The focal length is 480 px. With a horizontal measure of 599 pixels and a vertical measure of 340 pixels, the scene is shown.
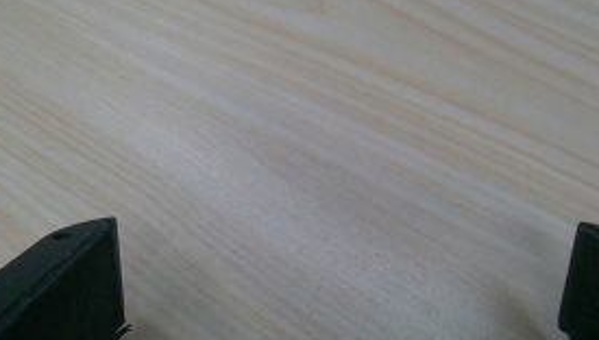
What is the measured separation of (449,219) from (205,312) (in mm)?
62

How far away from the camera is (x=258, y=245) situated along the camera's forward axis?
11.1 cm

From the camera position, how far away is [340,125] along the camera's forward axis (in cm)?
12.9

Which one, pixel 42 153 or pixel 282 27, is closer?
pixel 42 153

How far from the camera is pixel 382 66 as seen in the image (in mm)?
141

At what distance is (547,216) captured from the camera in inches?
4.59

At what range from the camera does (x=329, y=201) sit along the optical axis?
0.12 m

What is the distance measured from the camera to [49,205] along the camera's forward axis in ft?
0.38

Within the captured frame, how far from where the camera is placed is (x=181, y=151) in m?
0.12

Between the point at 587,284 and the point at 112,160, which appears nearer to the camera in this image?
the point at 587,284

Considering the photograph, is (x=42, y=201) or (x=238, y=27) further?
(x=238, y=27)

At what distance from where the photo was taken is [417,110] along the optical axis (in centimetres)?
13.3

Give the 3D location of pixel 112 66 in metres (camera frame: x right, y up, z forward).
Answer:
(-0.054, 0.030, 0.138)

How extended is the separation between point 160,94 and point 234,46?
0.088ft

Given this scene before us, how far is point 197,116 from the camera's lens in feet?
0.43

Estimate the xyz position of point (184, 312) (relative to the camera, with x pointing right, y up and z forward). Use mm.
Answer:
(-25, -31, 102)

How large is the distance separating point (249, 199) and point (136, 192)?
0.03 metres

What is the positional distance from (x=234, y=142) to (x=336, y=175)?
0.093 ft

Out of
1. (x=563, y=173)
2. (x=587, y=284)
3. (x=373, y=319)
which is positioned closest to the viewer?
(x=587, y=284)

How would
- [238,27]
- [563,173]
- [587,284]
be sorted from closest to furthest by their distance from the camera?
[587,284] < [563,173] < [238,27]

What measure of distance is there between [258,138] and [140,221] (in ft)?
0.12

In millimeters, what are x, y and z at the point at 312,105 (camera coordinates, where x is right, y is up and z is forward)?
(4, 18, 133)
